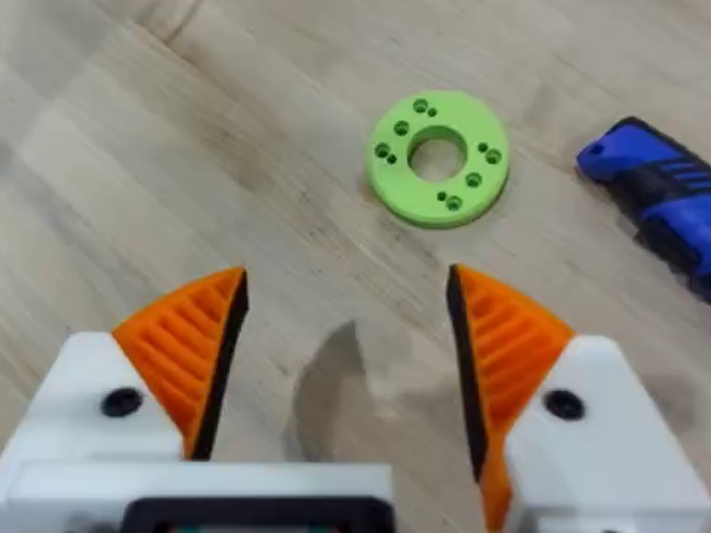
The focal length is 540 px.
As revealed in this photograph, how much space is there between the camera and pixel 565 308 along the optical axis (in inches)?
13.32

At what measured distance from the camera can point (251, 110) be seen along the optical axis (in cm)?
38.8

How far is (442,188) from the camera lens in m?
0.34

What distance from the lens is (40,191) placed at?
0.40m

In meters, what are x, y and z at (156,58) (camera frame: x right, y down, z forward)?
(-0.153, -0.160, 0.405)

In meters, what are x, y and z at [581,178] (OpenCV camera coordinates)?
(0.143, -0.056, 0.351)

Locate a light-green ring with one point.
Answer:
(439, 154)

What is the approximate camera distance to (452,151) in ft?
1.19

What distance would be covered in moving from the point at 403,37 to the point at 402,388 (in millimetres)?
243

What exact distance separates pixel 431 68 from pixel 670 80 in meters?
0.15

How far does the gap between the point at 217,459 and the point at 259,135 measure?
222 mm

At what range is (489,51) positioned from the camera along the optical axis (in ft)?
1.23

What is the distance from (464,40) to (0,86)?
36.2 centimetres

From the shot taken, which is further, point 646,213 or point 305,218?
point 305,218

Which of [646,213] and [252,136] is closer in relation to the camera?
[646,213]

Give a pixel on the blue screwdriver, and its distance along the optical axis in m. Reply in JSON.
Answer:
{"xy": [702, 239], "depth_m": 0.302}

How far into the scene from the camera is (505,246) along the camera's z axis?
349 millimetres

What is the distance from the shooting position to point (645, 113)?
1.163ft

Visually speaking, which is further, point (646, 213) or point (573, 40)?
point (573, 40)
